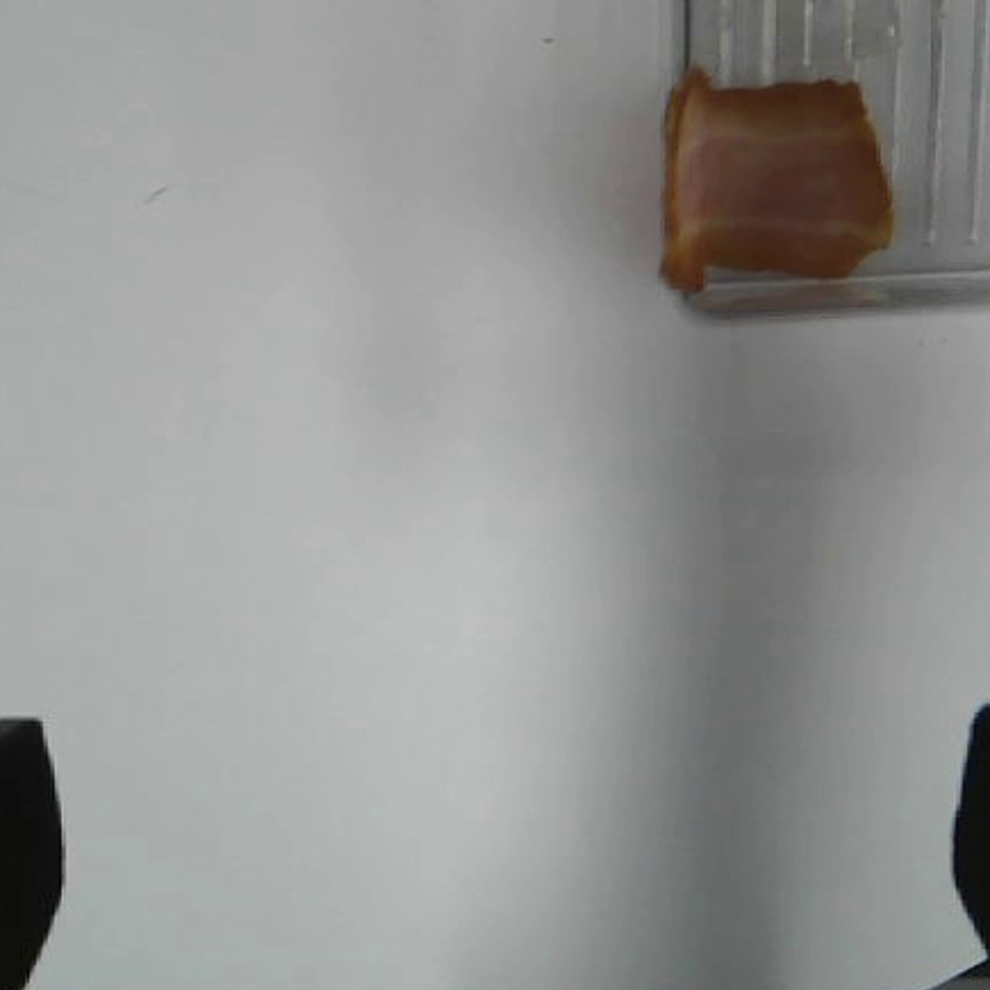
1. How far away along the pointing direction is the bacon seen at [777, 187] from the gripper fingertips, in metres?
About 0.204m.
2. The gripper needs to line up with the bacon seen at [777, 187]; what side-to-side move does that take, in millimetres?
74mm right.
